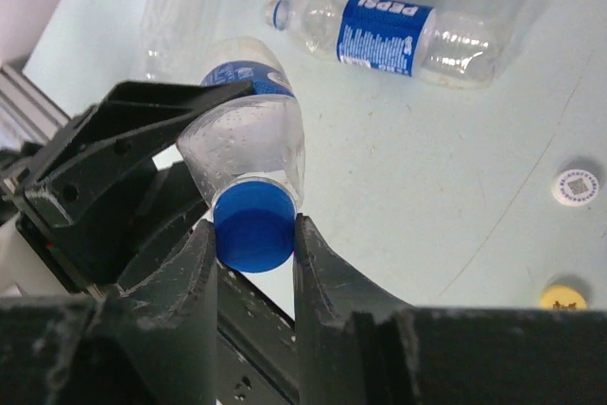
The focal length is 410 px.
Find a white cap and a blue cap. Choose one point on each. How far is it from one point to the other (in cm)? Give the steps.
White cap: at (575, 186), depth: about 32.5 cm
Blue cap: at (254, 227), depth: about 13.7 cm
Gap in the image plane: about 25.6 cm
Depth gap = 32.5 - 13.7 = 18.8 cm
Distance = sqrt(gap in the image plane^2 + depth gap^2) = sqrt(25.6^2 + 18.8^2) = 31.8 cm
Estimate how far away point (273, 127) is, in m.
0.18
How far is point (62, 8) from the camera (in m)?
0.63
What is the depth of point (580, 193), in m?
0.32
